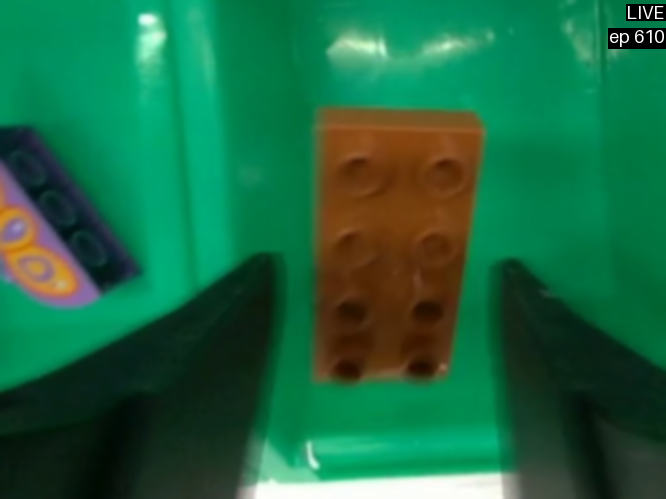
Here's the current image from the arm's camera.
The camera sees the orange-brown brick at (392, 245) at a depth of 0.136 m.
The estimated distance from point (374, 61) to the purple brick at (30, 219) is 0.114 m.
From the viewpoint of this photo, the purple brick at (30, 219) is 0.218 m away.
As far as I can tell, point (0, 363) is 0.266 m from the camera.
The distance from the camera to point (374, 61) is 0.224 m.
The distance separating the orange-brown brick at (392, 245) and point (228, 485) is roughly 0.051 m.
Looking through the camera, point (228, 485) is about 0.114 m away.
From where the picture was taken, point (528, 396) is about 0.100 m away.
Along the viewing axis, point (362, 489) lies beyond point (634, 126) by 0.067 m.
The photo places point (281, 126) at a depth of 0.206 m.
